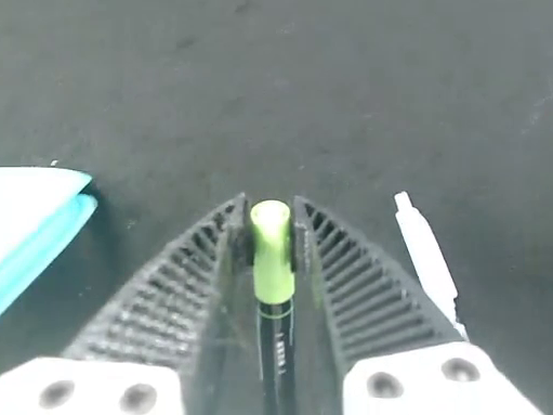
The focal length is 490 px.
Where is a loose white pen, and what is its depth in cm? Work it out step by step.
Position in the image: (430, 257)
Edge pixels: (415, 271), (443, 260)
Apparent size = √((443 − 415)² + (271 − 260)²) = 30 px
Real size ≈ 1.6 cm
Distance = focal length × real size ÷ apparent size = 490 × 1.6 ÷ 30 = 26.1 cm
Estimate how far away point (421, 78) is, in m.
0.32
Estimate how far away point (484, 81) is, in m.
0.31
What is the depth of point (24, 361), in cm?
23.8
